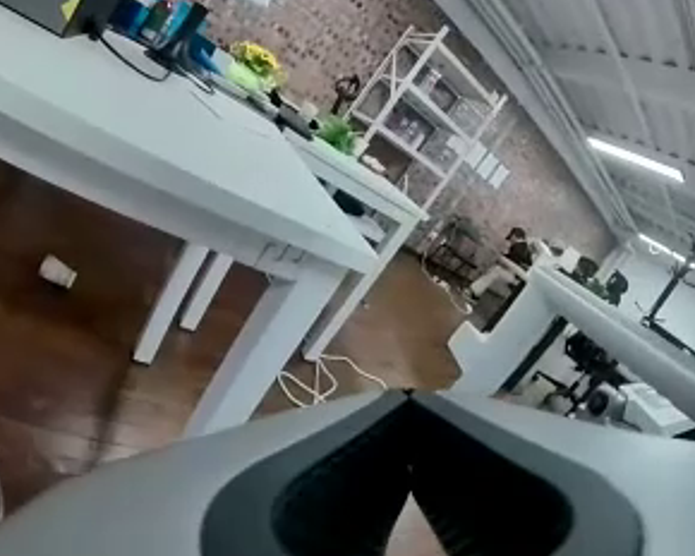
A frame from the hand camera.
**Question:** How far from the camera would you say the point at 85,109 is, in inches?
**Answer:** Looks like 9.2 in.

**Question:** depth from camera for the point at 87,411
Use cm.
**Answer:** 78.6 cm.

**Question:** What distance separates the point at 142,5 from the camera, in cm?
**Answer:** 74.1 cm.

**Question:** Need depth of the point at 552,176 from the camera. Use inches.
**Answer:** Around 182.8 in.

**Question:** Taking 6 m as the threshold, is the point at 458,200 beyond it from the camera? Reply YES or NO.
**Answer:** NO

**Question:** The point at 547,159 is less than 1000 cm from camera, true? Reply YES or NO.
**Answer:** YES

